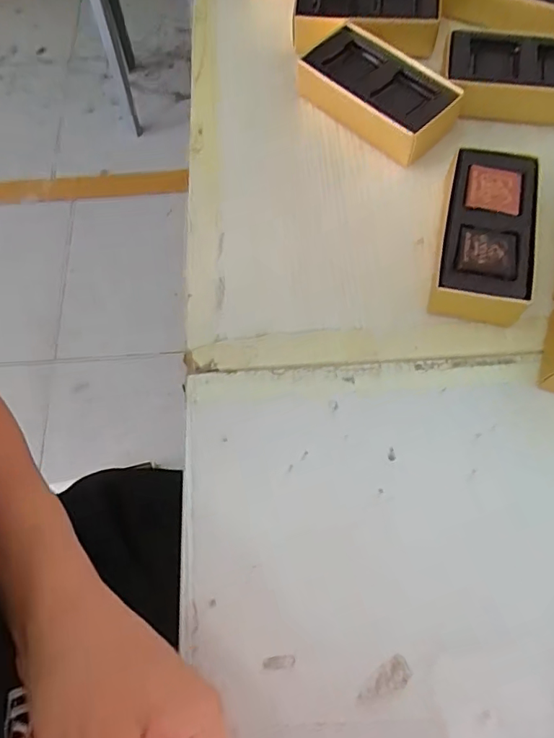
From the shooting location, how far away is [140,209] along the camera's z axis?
1.380 m

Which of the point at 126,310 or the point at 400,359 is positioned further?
the point at 126,310

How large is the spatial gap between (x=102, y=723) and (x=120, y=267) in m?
1.323

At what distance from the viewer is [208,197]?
376 millimetres

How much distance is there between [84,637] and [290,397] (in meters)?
0.166

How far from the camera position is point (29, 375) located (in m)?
1.132

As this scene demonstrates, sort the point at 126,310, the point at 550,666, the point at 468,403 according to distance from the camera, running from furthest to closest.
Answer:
the point at 126,310
the point at 468,403
the point at 550,666

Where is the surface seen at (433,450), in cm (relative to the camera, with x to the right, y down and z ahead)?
(9.2, 4.7, 29.4)

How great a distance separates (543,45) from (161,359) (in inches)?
36.69

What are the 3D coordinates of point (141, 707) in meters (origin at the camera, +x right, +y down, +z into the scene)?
(-0.049, 0.123, 0.183)

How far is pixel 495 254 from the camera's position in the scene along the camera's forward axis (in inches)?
11.94

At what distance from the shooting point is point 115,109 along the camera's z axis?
5.219 ft

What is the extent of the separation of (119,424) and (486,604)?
1029mm

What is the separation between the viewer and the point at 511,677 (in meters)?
0.248

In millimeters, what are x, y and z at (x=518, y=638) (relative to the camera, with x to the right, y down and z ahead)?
(122, 137, 255)

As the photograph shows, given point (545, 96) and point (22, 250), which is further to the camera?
point (22, 250)

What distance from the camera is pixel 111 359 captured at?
116.3 cm

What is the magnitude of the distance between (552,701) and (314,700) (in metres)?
0.115

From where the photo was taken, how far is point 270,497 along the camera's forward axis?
0.290m

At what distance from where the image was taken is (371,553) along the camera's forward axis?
27.7 cm

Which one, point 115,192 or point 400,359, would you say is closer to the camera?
point 400,359

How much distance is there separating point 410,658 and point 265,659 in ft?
0.244

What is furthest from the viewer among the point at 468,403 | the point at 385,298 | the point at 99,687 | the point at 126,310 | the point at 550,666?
the point at 126,310
